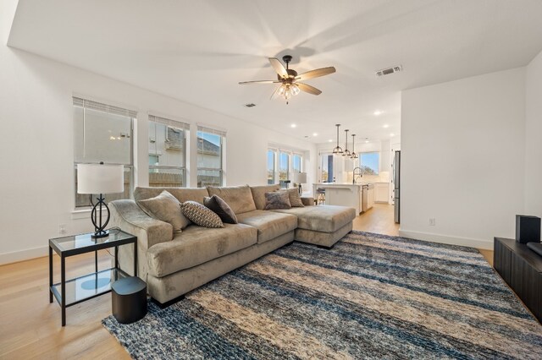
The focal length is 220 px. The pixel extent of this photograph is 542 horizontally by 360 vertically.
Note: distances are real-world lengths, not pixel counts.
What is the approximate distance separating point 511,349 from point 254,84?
161 inches

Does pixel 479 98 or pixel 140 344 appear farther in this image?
pixel 479 98

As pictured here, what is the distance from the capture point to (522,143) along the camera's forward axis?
129 inches

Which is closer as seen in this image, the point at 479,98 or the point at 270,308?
the point at 270,308

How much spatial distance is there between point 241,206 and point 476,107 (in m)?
4.15

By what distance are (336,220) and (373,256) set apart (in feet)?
2.25

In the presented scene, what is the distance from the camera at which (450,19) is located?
2236mm

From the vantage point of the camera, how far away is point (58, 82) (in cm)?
317

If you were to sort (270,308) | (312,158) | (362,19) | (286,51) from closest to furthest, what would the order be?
(270,308), (362,19), (286,51), (312,158)

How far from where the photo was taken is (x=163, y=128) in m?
4.58

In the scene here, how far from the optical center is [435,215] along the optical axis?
3.89m

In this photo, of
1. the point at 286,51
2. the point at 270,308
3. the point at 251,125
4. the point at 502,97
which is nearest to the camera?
the point at 270,308

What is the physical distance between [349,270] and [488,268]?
1.73m

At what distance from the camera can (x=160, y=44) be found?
8.93 ft

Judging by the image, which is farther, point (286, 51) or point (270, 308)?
point (286, 51)

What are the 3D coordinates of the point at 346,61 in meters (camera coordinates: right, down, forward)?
(1.05, -1.65, 3.06)

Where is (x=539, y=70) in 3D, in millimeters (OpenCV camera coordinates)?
(3501, -1433, 2871)

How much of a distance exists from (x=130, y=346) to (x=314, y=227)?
254cm

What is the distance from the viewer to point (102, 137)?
3.71 metres

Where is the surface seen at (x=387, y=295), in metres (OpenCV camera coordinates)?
(1.09, 1.08, 2.06)

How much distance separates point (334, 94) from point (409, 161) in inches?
74.9

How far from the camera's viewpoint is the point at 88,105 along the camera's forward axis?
11.3 ft

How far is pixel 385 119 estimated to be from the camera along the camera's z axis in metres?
6.12
